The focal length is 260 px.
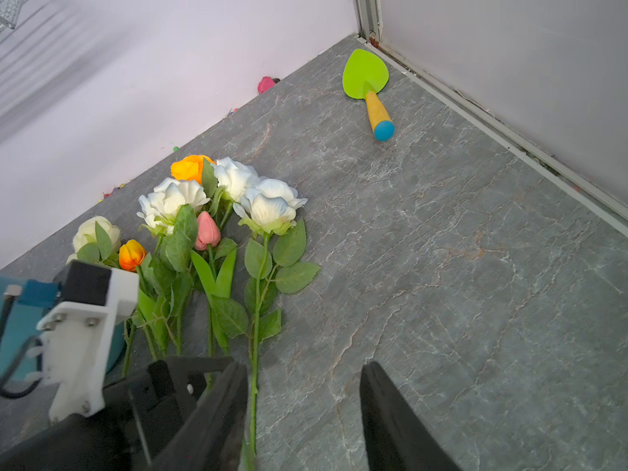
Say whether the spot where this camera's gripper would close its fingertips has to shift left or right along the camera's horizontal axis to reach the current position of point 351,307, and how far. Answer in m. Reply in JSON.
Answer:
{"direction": "right", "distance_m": 0.043}

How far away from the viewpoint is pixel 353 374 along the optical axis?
249 millimetres

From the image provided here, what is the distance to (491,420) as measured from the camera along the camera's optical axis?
0.684ft

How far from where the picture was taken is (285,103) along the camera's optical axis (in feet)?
1.564

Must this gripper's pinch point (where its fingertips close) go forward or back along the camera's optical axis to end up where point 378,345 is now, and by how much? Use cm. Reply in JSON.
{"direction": "forward", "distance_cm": 15.7}

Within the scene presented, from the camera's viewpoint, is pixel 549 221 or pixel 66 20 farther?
pixel 66 20

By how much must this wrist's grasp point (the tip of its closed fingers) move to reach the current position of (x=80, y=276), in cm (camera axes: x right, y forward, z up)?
(-14.1, 6.1, 2.5)

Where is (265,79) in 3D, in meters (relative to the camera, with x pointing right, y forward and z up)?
(-0.097, 0.510, 0.288)

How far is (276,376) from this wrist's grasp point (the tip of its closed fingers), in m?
0.195

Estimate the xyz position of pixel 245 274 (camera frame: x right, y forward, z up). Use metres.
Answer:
(-0.089, 0.339, -0.046)

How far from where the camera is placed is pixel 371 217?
31.8 centimetres

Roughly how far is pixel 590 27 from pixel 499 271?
0.198m

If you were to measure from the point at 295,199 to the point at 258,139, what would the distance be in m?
0.192

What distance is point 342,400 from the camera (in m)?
0.242

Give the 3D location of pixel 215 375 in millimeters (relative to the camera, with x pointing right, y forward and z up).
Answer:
(-80, 212, -105)

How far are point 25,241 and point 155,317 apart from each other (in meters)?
0.514

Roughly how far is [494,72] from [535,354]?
11.36 inches

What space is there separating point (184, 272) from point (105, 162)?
356 mm

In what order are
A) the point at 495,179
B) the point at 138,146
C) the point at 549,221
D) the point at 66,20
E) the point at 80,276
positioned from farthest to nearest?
the point at 138,146 → the point at 66,20 → the point at 495,179 → the point at 549,221 → the point at 80,276

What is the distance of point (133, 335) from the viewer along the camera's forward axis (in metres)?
0.337

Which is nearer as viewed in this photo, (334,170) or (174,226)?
(174,226)

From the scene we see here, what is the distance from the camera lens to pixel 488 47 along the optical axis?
0.315 metres

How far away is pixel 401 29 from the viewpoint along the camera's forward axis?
17.44 inches

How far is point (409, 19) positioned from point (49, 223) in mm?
796

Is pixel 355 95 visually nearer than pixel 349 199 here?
No

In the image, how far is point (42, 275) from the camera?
47.2cm

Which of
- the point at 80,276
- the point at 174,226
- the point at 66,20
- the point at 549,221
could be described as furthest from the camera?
the point at 66,20
